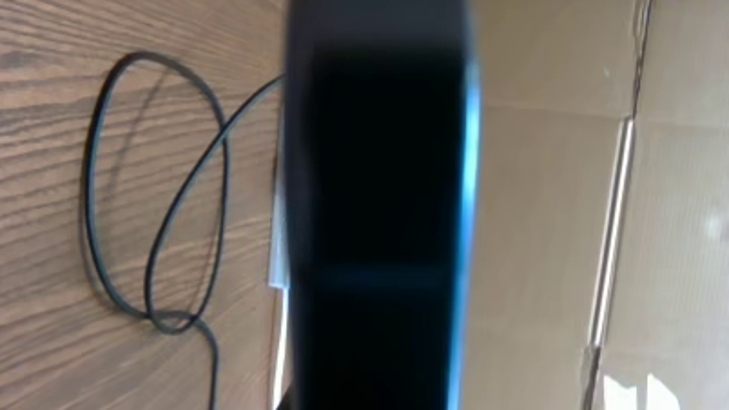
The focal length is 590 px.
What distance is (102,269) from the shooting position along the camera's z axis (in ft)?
1.115

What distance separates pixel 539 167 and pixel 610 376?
1.199ft

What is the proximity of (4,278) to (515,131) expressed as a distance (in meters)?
0.819

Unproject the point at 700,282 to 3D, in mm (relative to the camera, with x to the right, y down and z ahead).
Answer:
(538, 123, 935)

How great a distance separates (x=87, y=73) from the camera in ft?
1.030

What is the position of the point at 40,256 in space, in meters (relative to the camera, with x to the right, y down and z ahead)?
(-0.163, 0.026, 0.299)

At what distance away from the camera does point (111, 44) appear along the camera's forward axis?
0.331 metres

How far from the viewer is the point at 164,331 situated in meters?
0.427

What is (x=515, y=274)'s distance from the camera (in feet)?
3.258

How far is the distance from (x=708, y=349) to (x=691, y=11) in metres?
0.536

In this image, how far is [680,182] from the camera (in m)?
0.923

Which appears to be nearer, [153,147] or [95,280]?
[95,280]

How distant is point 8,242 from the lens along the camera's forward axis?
27.8 centimetres

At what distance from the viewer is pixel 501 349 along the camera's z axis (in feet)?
3.325

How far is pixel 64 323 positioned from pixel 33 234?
0.197ft

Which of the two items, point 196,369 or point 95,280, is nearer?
point 95,280

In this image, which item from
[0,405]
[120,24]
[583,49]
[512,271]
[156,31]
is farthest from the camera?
[512,271]

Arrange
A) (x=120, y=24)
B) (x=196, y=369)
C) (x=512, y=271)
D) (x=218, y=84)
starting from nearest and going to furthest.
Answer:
(x=120, y=24), (x=218, y=84), (x=196, y=369), (x=512, y=271)

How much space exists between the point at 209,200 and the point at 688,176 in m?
0.775

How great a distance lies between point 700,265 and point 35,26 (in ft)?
3.186

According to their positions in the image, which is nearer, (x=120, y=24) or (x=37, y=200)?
(x=37, y=200)

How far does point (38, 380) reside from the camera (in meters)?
0.312

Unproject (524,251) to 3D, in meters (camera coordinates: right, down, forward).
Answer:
(0.268, 0.076, 0.985)
